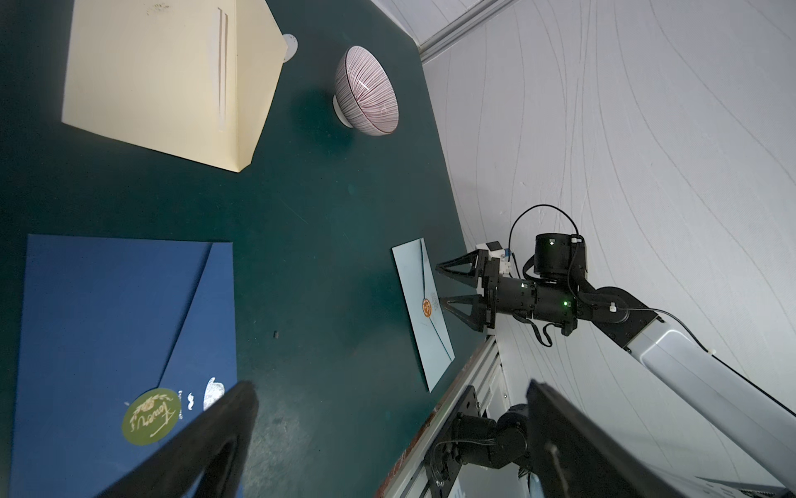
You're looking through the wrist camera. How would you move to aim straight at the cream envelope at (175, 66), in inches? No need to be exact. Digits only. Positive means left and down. [7, -4]
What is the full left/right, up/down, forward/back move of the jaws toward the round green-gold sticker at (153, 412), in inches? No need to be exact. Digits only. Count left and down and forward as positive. [6, 3, 2]
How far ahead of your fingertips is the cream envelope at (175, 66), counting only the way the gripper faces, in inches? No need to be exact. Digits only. 8
